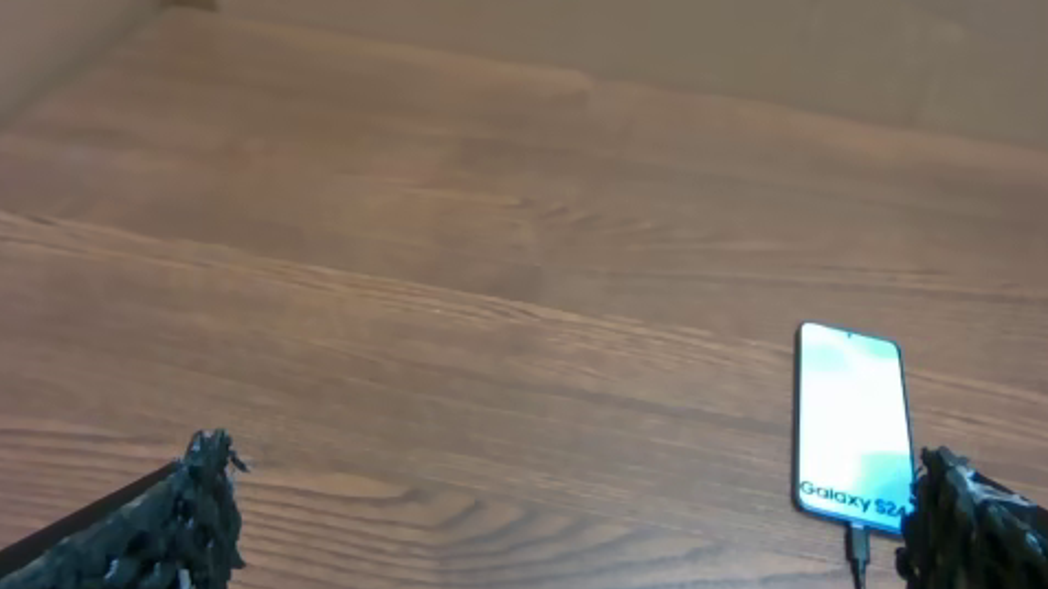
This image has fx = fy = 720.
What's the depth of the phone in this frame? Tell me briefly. That's 0.501 m.
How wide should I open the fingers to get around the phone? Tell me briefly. 0.079 m, roughly.
